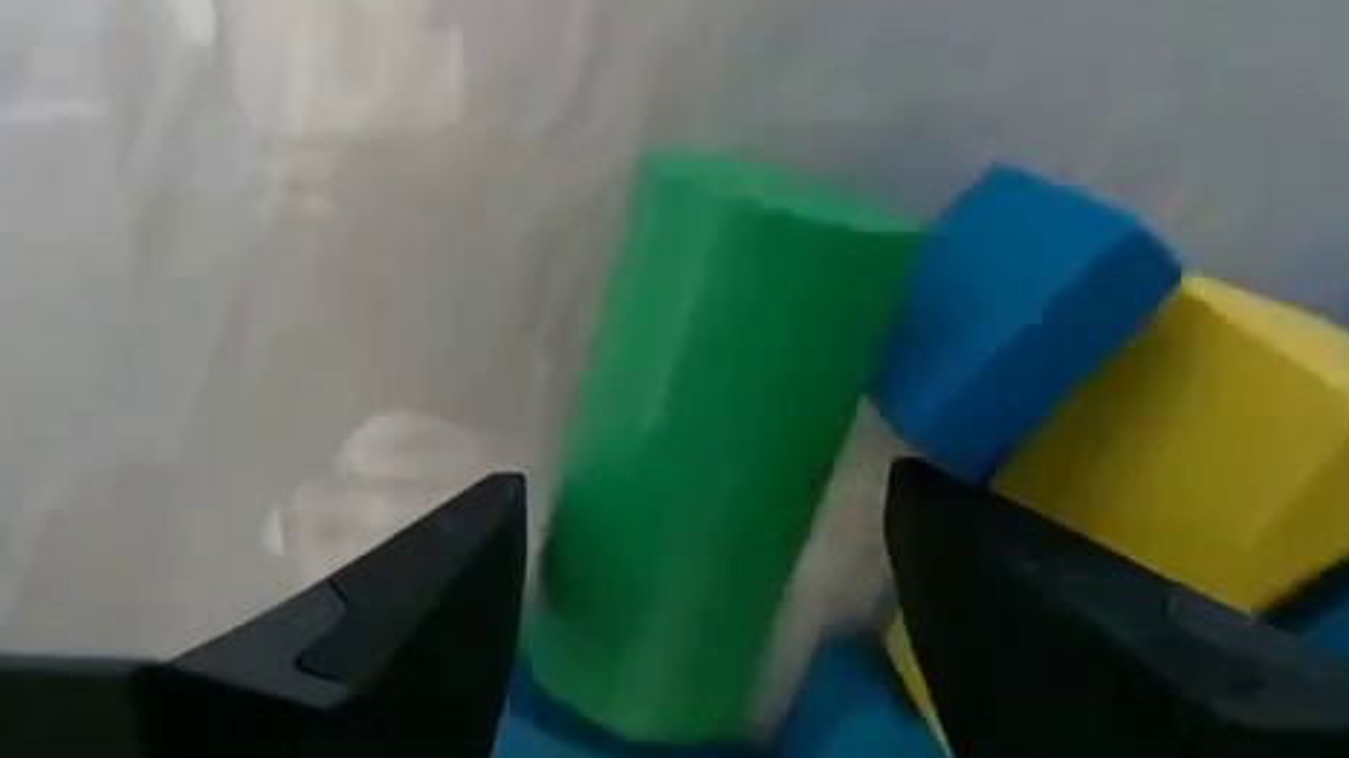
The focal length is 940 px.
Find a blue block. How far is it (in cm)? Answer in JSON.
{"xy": [1046, 276], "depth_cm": 8.9}
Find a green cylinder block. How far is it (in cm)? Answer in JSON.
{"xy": [762, 264], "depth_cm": 8.5}
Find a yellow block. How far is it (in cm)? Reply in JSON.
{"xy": [1257, 449], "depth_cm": 8.7}
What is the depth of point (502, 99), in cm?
10.6
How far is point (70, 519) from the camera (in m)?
0.123
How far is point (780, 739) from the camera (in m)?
0.136
